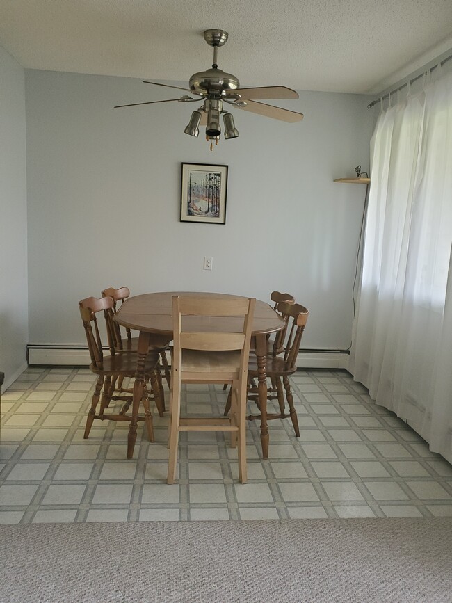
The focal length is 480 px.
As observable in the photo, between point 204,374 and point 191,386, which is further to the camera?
point 191,386

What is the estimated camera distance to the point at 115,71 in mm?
3822

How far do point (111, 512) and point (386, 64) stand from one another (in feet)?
10.9

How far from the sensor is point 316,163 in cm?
427

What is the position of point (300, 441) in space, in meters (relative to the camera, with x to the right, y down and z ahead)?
(0.47, 0.89, 3.08)

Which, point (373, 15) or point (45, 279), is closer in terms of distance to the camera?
point (373, 15)

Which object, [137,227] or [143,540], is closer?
[143,540]

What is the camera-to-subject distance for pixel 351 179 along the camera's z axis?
412cm

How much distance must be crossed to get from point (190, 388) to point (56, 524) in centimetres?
185

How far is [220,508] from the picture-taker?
7.59 feet

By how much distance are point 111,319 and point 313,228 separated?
2091 mm

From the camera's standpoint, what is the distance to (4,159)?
11.5 feet

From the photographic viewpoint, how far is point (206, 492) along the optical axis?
2445 mm

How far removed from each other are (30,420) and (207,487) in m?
1.39

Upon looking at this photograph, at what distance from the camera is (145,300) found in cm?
345

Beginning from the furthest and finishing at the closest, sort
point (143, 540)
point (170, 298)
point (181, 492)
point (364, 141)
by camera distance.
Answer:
point (364, 141) → point (170, 298) → point (181, 492) → point (143, 540)

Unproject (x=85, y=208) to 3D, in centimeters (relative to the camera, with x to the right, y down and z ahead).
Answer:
(-120, -80, 412)

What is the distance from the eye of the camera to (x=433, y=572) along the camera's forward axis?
6.39 ft

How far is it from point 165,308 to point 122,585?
5.62ft

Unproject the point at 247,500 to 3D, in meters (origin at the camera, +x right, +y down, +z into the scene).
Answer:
(0.11, 0.99, 2.39)

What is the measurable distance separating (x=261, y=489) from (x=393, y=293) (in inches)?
71.1

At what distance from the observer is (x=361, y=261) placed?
14.4 ft

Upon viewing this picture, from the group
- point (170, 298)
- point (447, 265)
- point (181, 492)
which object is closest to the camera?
point (181, 492)
